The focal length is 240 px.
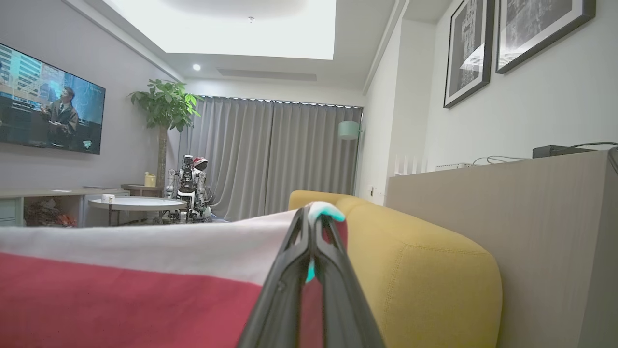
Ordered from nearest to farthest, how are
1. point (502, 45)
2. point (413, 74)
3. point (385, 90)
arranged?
1. point (502, 45)
2. point (413, 74)
3. point (385, 90)

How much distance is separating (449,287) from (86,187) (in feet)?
9.799

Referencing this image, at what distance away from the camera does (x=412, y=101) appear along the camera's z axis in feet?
5.772

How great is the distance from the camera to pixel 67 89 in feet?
6.386

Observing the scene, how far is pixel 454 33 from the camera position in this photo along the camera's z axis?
4.766 feet

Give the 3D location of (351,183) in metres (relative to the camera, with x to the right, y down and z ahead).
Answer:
(0.619, 0.150, 3.477)

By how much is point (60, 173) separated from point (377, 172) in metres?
2.772

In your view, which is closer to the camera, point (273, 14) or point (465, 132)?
point (465, 132)

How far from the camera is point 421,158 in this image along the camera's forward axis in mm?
1726

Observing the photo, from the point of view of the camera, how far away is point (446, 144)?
1423 millimetres

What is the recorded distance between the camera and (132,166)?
2.732 meters

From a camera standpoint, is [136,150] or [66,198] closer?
[66,198]

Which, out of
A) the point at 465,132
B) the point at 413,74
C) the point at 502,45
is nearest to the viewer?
the point at 502,45

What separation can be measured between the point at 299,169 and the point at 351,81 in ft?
4.694

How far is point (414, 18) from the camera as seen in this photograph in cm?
179.4

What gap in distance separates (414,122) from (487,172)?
45.92 inches

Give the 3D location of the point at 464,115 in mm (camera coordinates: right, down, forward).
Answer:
(829, -309, 1270)

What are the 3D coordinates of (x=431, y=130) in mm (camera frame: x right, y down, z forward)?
(855, -298, 1663)

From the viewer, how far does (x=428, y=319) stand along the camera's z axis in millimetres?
519

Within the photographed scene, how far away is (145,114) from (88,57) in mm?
803

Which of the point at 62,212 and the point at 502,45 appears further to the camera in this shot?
the point at 62,212

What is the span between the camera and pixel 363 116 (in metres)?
3.391

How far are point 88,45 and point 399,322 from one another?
122.37 inches
